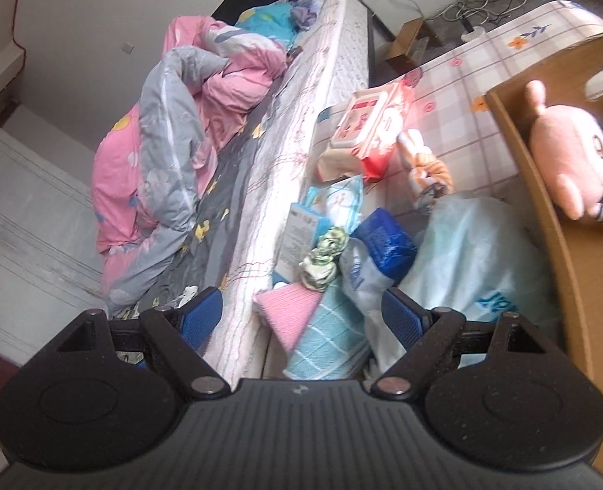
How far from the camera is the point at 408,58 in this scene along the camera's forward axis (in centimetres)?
110.3

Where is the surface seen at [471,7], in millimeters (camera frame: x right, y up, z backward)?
(879, 1187, -1099)

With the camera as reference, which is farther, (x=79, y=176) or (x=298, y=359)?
(x=79, y=176)

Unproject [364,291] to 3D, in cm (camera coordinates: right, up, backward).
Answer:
(6.1, -4.5, -29.9)

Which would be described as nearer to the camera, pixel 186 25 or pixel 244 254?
pixel 244 254

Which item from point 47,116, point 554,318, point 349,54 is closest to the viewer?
point 554,318

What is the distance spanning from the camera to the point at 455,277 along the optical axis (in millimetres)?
195

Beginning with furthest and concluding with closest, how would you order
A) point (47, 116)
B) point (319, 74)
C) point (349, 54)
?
point (47, 116) > point (349, 54) > point (319, 74)

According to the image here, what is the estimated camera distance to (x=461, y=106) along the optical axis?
1.245 ft

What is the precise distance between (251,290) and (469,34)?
4.633ft

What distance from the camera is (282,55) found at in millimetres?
952

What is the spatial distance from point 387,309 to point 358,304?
0.605 ft

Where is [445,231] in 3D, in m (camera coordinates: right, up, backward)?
(0.107, 0.009, -0.217)

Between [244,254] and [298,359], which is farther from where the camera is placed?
[244,254]

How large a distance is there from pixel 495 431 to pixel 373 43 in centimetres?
152.8

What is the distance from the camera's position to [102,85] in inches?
86.74

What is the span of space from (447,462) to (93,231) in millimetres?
3009

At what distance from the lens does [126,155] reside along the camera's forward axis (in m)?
1.052

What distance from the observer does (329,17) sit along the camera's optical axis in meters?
0.954

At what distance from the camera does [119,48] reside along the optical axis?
6.049 feet

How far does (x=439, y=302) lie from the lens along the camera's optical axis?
0.195m

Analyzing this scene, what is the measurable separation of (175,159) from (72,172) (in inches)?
118.00

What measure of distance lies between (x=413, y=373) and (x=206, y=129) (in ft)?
4.061
